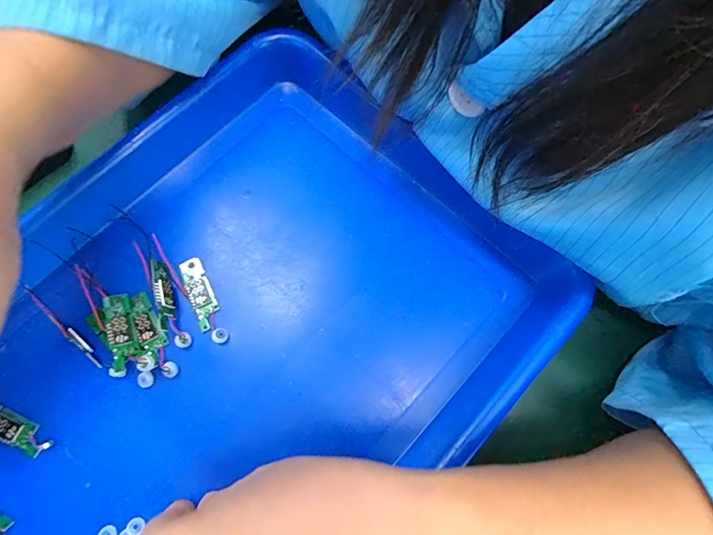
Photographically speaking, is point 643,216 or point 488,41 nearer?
point 643,216

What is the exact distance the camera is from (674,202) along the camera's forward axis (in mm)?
134

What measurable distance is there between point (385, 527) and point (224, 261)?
0.163 meters

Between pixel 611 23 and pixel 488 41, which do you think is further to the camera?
pixel 488 41

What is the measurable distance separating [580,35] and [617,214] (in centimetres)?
6.3

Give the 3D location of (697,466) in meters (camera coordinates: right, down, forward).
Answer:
(0.116, 0.067, 0.139)

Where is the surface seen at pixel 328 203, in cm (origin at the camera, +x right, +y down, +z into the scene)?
(-1.7, -3.8, 24.9)

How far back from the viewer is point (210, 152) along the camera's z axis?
10.25 inches

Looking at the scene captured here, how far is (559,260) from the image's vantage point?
0.207 metres

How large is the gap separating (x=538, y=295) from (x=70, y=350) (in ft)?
0.804

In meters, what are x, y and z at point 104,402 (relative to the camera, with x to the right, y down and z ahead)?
(-0.133, 0.071, 0.216)

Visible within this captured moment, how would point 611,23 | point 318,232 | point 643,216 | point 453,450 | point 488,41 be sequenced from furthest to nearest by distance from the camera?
point 318,232 → point 453,450 → point 488,41 → point 643,216 → point 611,23

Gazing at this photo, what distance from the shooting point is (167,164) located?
252mm

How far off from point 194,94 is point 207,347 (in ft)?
0.489

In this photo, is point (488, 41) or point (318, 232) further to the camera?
point (318, 232)

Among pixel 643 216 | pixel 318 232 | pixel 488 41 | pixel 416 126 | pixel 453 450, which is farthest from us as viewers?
pixel 318 232

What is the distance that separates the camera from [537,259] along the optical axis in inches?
8.38

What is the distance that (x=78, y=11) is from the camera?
181 millimetres

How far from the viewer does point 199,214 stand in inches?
9.71

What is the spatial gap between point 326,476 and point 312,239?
5.43 inches

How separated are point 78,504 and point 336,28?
26.0 cm

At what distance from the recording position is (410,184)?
0.245 m

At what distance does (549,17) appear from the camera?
5.03 inches
